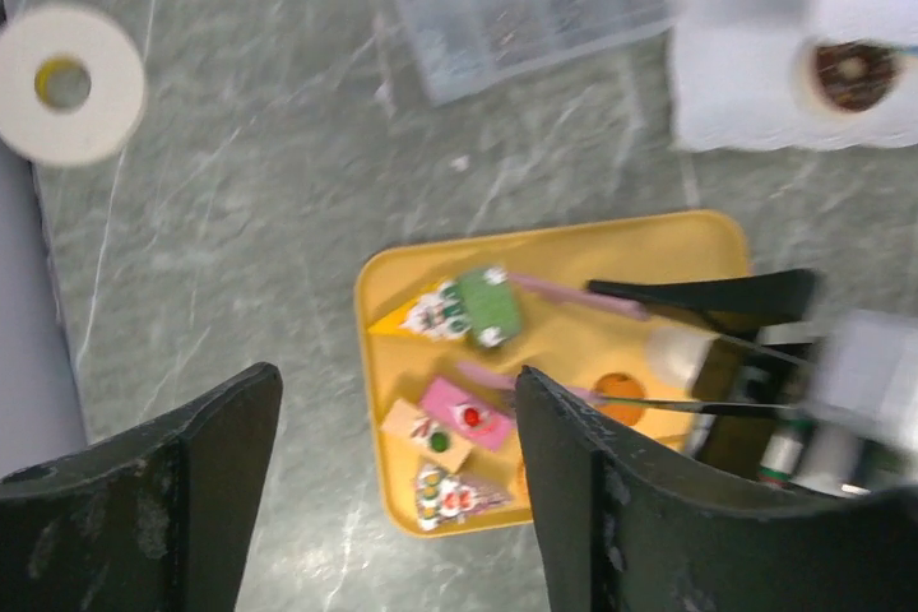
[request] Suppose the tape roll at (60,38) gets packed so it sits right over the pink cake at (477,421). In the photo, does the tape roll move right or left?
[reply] Right.
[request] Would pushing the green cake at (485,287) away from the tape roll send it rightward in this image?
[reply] Yes.
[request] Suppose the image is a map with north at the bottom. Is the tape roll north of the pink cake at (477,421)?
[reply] No.
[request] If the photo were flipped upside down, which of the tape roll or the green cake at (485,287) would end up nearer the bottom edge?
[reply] The tape roll.
